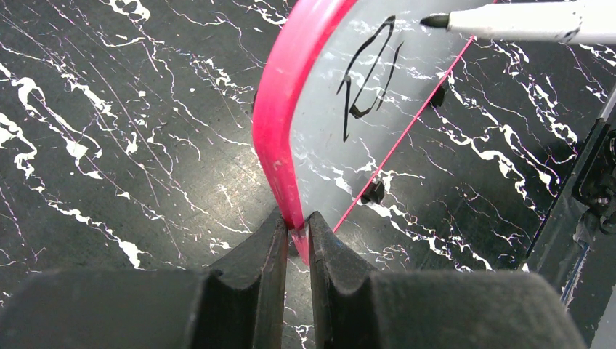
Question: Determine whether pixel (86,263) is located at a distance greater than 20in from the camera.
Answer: no

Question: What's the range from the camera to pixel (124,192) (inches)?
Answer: 11.5in

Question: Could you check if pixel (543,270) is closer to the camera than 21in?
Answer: yes

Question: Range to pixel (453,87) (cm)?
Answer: 39.2cm

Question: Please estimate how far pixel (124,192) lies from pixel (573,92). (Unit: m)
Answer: 0.581m

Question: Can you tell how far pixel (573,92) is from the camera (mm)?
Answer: 434mm

